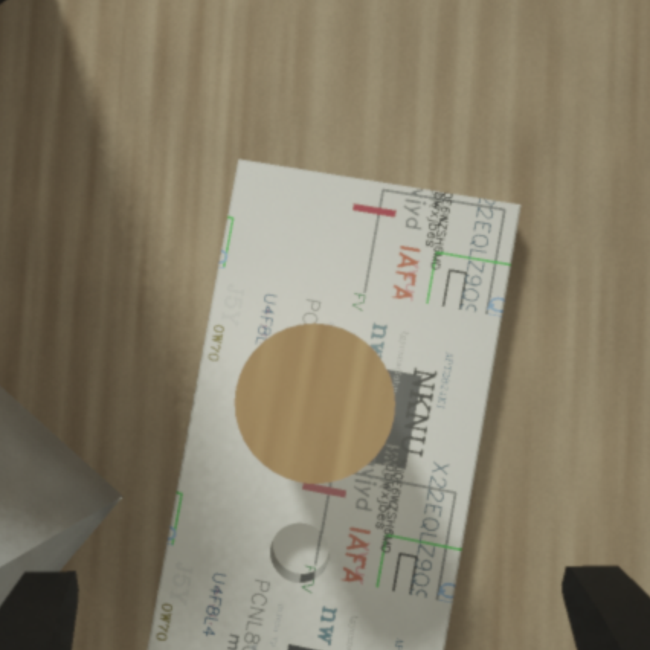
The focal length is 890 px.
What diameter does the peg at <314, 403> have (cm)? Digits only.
2.6
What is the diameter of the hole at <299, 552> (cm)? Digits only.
1.3
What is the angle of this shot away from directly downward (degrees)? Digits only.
3
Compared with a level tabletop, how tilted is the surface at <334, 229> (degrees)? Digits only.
0
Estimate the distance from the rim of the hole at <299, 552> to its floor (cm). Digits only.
0.9
